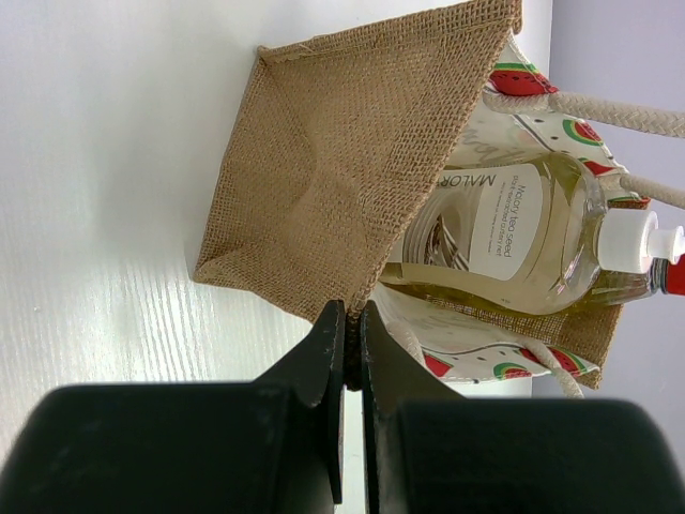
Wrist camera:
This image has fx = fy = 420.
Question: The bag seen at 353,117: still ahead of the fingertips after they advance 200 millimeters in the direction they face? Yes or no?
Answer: No

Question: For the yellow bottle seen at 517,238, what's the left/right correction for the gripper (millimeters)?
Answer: 91 millimeters to the right

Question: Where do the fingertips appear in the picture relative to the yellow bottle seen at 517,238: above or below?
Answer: Below

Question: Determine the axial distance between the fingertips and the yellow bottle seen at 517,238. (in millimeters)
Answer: Roughly 74 millimeters

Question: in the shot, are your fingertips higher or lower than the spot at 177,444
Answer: Higher

